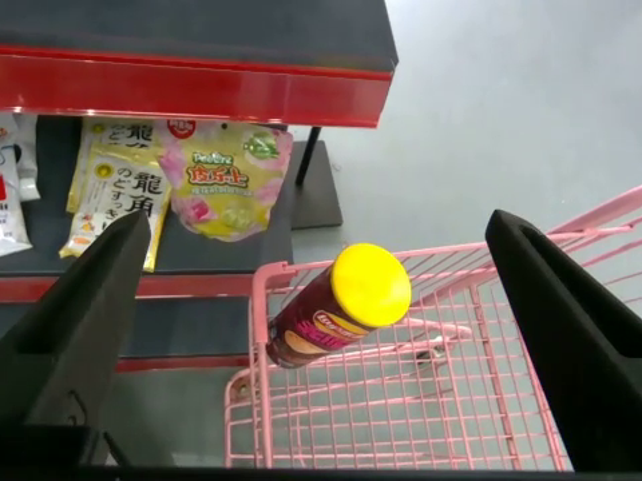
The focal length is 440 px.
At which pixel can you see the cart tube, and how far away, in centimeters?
(344, 301), 32.2 centimeters

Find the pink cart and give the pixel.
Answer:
(443,333)

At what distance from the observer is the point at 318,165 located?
135.6 cm

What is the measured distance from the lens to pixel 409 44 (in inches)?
65.52

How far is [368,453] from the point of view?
1.04 meters

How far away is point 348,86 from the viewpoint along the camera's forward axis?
0.934 ft

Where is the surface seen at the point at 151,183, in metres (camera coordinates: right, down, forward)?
(-0.255, -0.084, 0.634)

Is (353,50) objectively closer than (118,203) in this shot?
Yes

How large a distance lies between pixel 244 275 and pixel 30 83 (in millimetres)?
423

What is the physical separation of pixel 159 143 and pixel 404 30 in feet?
4.72

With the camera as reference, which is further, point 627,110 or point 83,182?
point 627,110

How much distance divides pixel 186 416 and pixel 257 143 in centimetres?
75.6

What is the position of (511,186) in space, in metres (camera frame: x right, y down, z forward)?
(0.634, -0.182, 1.542)

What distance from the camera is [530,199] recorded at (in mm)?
1538

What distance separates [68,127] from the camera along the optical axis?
0.66 m

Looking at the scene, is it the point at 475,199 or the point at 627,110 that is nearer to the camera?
the point at 475,199

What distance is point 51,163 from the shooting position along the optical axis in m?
0.63

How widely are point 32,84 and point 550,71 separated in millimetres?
1978

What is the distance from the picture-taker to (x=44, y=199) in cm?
60.6
